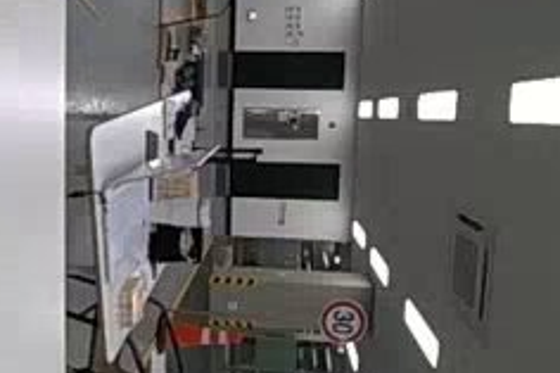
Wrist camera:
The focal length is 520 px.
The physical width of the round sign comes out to 0.44 meters.
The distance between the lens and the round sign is 5.01 meters.
